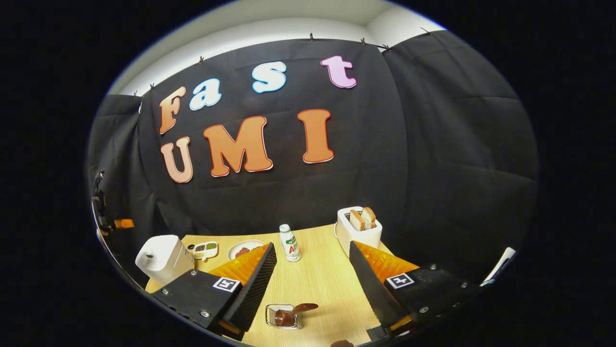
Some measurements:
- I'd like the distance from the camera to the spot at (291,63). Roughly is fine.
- About 657 mm
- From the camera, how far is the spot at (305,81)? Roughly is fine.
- About 694 mm
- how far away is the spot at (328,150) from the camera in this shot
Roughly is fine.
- About 792 mm
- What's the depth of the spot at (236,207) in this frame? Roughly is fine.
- About 814 mm
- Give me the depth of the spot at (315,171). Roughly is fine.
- About 810 mm
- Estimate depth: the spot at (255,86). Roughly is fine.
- About 660 mm
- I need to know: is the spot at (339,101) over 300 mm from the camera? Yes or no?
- Yes
